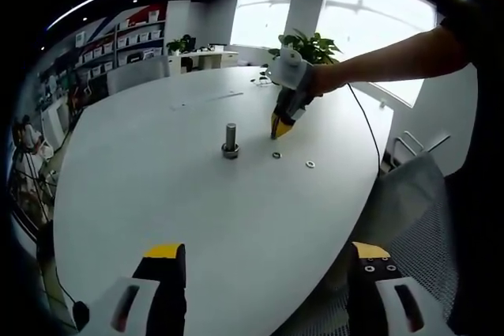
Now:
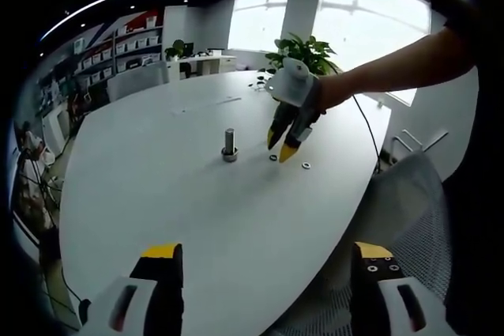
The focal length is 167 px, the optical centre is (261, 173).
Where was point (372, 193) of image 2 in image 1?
[376, 194]
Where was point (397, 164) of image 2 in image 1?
[401, 166]
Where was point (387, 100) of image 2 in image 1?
[389, 100]
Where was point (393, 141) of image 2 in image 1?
[395, 142]
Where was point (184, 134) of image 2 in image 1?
[183, 128]
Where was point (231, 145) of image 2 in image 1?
[232, 141]
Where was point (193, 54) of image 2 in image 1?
[195, 49]
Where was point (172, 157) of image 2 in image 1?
[171, 152]
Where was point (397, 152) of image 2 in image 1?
[399, 153]
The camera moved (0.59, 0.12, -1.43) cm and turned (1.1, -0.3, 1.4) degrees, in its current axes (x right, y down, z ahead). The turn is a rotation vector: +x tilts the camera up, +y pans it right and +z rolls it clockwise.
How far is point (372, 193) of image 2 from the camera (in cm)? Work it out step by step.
In image 1: (376, 194)
Lens distortion: too large to triangulate
Depth by eye ≈ 32.8 cm
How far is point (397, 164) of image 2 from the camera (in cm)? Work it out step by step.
In image 1: (401, 166)
Lens distortion: too large to triangulate
Depth by eye ≈ 30.9 cm
